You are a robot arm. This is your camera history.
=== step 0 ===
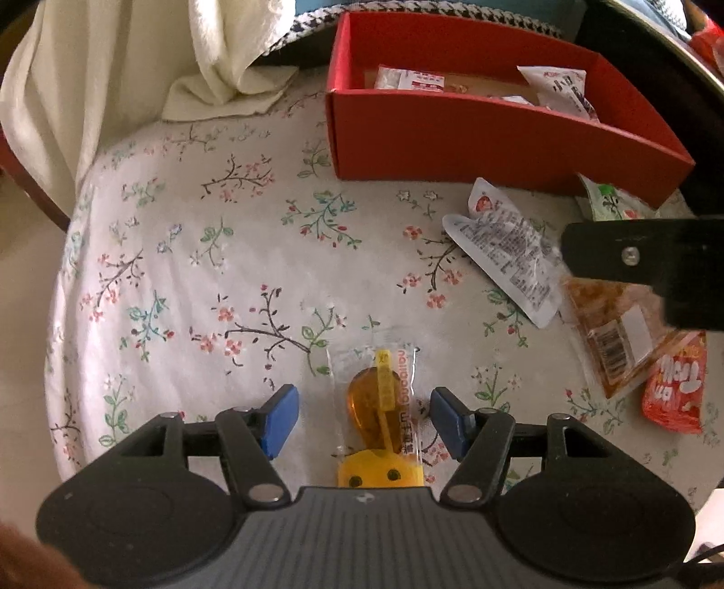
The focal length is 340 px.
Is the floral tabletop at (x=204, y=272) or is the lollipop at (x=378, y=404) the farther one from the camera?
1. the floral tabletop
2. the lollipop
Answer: 1
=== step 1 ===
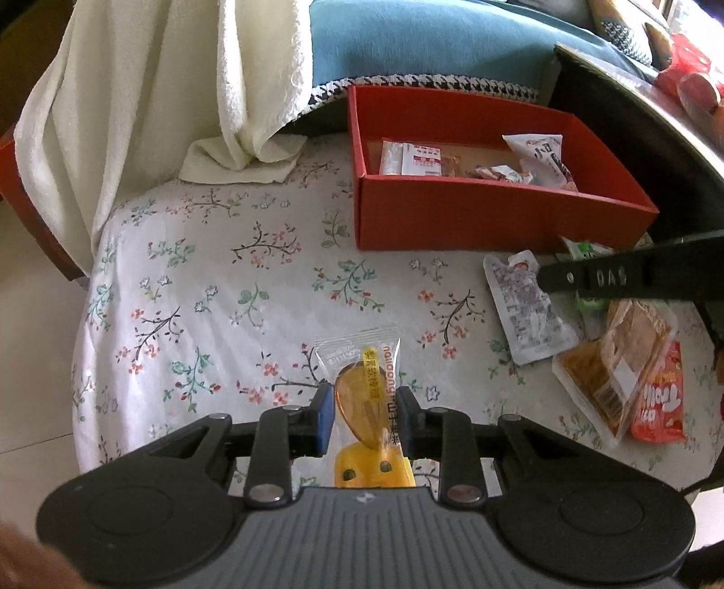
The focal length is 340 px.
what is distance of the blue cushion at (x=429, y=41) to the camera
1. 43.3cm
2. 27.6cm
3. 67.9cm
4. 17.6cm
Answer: 2
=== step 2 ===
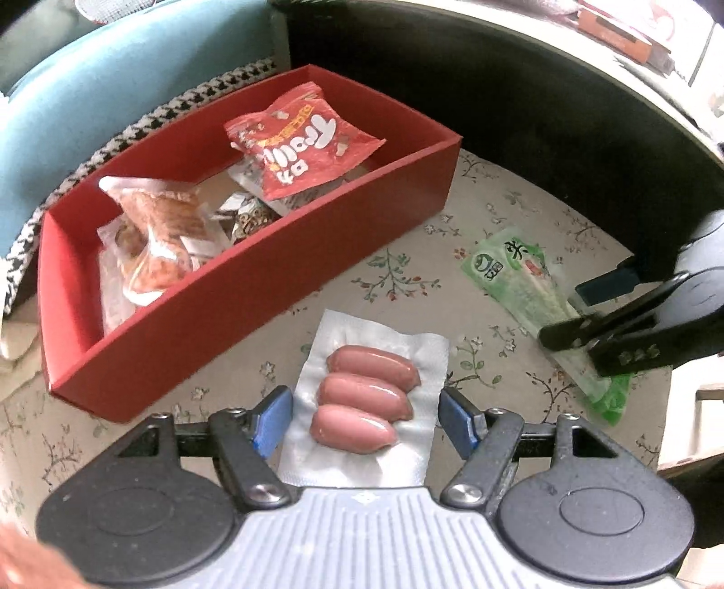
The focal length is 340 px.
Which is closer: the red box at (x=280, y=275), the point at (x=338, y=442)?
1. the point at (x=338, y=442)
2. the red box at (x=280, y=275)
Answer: 1
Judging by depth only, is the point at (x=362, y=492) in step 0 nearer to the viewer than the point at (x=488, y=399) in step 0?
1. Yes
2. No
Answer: 1
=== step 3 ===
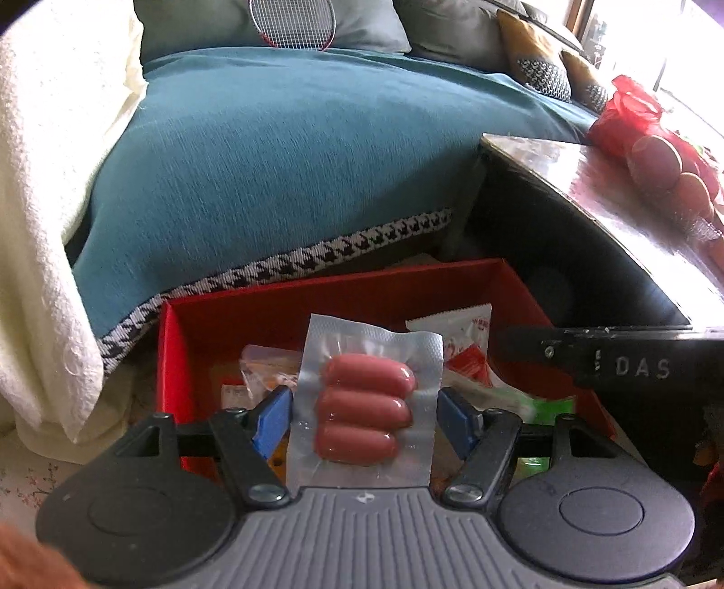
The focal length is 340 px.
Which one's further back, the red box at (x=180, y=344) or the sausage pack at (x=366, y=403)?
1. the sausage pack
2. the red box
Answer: 2
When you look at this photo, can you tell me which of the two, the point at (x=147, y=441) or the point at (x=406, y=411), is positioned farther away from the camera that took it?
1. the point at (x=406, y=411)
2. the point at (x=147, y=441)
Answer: 1
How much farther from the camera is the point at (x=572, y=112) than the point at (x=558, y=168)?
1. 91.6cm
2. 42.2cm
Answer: 2
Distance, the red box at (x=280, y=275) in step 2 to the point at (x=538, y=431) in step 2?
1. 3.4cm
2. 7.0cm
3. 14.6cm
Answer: 3
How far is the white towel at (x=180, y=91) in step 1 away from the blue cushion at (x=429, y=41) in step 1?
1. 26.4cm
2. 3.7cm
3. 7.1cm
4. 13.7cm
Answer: 1
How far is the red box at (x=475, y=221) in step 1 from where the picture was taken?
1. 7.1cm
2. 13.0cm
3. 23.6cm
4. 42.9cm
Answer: 3
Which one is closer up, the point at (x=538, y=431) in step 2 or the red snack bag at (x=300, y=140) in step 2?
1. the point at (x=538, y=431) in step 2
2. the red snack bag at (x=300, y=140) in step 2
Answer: 1
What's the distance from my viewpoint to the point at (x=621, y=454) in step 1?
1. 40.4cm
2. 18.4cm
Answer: 2
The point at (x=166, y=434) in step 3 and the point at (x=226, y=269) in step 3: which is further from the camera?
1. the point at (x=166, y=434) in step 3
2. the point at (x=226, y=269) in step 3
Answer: 2
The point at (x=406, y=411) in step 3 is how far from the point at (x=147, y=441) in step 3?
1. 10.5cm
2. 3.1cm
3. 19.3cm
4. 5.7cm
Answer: 1
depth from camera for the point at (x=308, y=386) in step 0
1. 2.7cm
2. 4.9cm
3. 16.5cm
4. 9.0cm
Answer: 3
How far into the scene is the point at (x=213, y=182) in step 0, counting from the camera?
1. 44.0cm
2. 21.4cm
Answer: 2
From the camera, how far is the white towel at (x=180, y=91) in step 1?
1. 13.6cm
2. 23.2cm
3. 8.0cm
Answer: 2
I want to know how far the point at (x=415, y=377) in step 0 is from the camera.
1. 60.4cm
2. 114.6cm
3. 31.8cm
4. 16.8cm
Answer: 4
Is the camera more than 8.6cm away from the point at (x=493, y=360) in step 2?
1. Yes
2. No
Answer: 1
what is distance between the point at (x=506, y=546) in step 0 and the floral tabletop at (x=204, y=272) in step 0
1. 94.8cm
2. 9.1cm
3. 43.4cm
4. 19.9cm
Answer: 4
